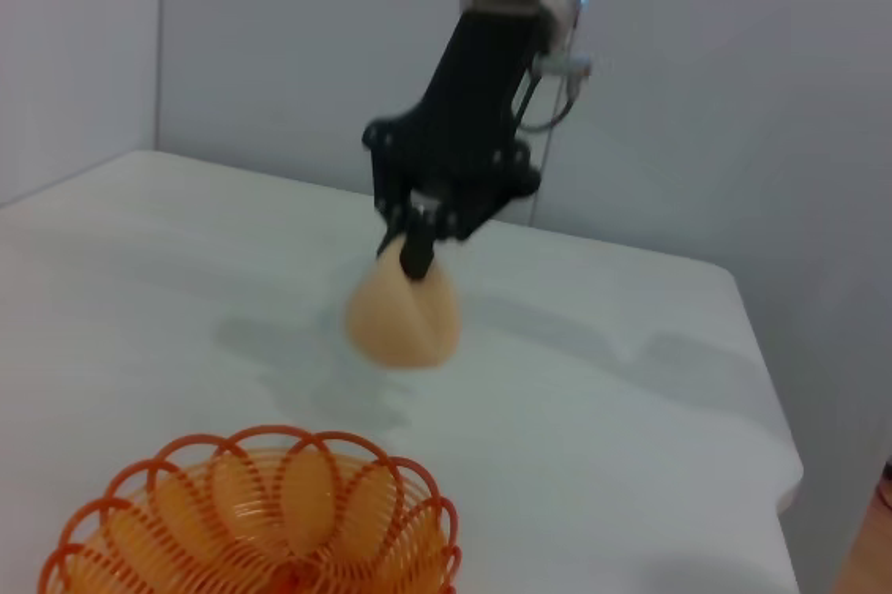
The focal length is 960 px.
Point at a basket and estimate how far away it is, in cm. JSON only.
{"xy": [248, 593], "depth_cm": 37.0}
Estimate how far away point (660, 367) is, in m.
0.67
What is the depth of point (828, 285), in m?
0.88
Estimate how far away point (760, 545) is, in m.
0.48
